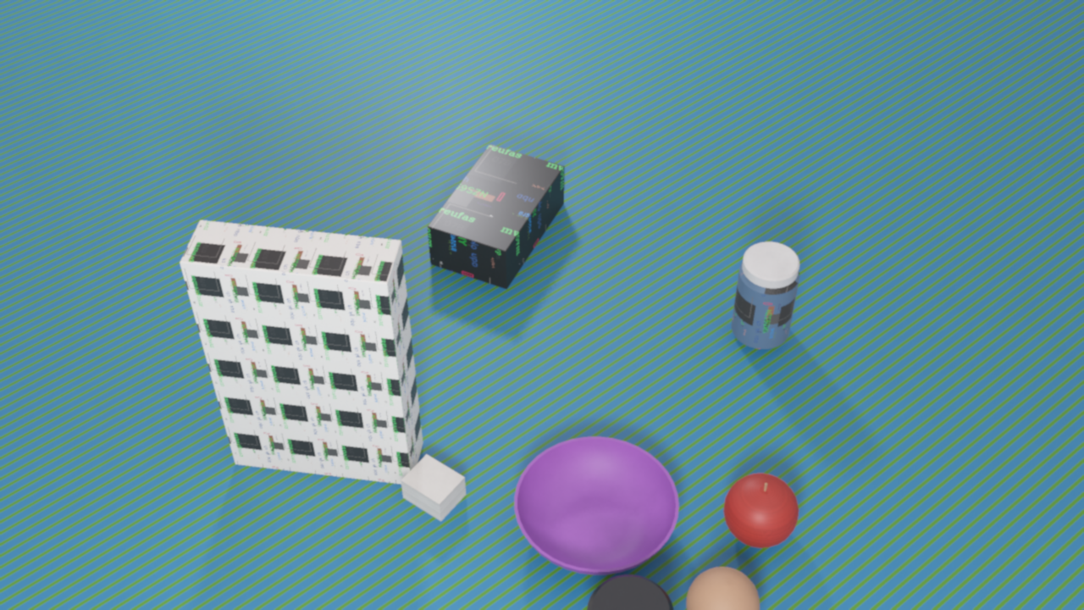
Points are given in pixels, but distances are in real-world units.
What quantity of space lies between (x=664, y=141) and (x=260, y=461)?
2.251ft

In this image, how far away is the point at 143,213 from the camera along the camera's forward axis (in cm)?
165.0

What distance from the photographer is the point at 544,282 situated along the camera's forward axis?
5.138ft

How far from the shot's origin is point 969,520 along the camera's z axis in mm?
1335

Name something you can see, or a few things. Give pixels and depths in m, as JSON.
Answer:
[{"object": "box", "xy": [496, 216], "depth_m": 1.553}, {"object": "jar", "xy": [765, 295], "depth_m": 1.425}]

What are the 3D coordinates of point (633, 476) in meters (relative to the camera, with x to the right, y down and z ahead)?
(0.092, 0.172, 1.352)

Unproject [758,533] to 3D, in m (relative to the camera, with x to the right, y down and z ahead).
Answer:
(0.204, 0.216, 1.273)

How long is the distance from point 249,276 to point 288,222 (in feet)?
1.55

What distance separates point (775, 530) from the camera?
50.08 inches

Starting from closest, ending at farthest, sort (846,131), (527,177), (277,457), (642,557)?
(642,557), (277,457), (527,177), (846,131)

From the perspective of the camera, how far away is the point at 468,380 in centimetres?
146.3

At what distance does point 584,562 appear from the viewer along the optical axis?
4.247 ft

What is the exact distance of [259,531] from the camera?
132.8cm

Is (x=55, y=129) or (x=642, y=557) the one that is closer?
(x=642, y=557)

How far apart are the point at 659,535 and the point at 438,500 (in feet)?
0.71

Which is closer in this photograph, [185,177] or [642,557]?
[642,557]

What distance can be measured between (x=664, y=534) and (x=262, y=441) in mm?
410

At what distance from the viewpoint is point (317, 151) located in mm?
1732
